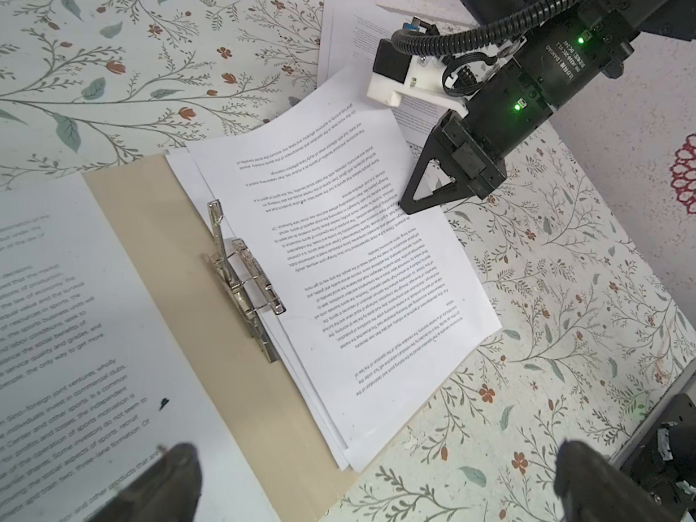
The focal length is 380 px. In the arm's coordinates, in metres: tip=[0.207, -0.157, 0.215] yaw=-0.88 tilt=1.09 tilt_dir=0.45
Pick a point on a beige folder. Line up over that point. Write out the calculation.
Beige folder: at (155, 220)
Going straight down, the gripper lands at: (244, 495)
Gap right in the picture ≈ -0.105 m
Gap up in the picture ≈ 0.180 m
Picture right, in the arm's axes = (cos(yaw), sin(yaw)) = (cos(-0.88), sin(-0.88)) = (0.637, -0.771)
Picture up, in the arm's axes = (-sin(yaw), cos(yaw)) = (0.771, 0.637)
Move = gap right · picture right + gap up · picture up = -0.105 · (0.637, -0.771) + 0.180 · (0.771, 0.637) = (0.072, 0.196) m
Goal = tip + move = (0.207, -0.157) + (0.072, 0.196) = (0.279, 0.039) m
Length of the move = √(0.072² + 0.196²) = 0.209 m
Lined up before moving (within 0.02 m)? 0.209 ≥ 0.02, so no
